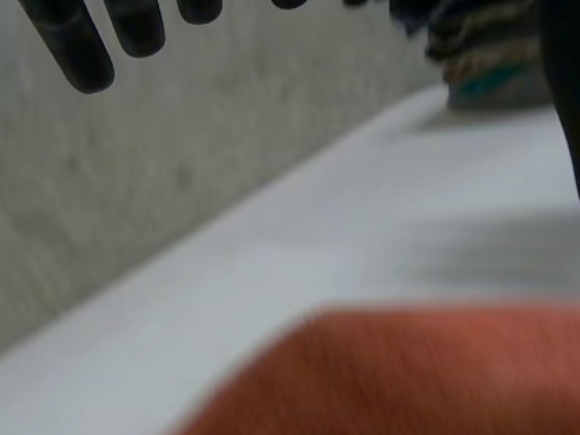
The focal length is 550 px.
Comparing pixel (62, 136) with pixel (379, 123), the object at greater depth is pixel (379, 123).
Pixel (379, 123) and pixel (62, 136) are 43.8 centimeters apart.
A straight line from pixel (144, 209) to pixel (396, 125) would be 35.6 centimeters long.
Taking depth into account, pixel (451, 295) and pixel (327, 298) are 9.2 centimeters apart.
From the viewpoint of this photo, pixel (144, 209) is 68.8 centimeters away.
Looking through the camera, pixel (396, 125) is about 74.9 centimeters away.
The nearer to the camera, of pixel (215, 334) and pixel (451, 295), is pixel (451, 295).
